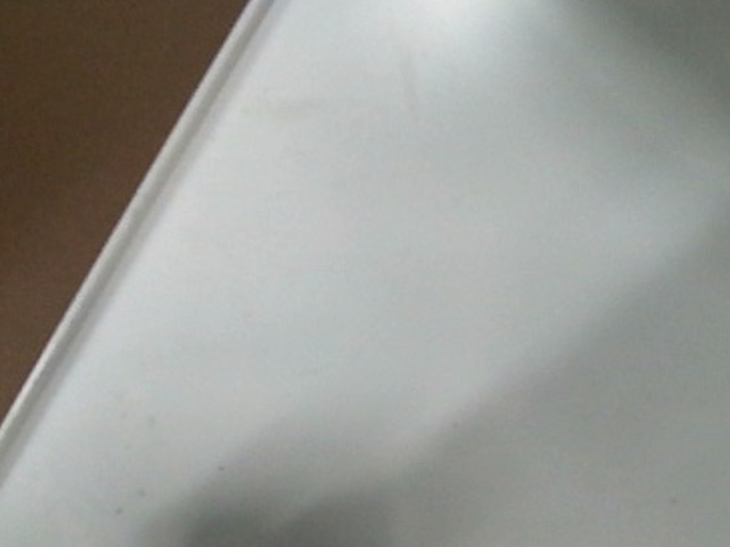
What's the camera's distance to the surface at x=700, y=479?

about 17 centimeters

Work out how far the surface at x=644, y=371 is from the camera's viewpoint.

about 17 centimeters

How long would a straight line from the surface at x=29, y=125 to the surface at x=644, y=371 be?

about 15 centimeters

I want to know how far the surface at x=238, y=99 is from the camera.

about 17 centimeters

What is the depth value of the surface at x=29, y=125?

about 19 centimeters

How far does the surface at x=395, y=83 lie from the point of view of this shot?

about 17 centimeters

How far from the camera would you say the surface at x=131, y=439 is?

about 17 centimeters

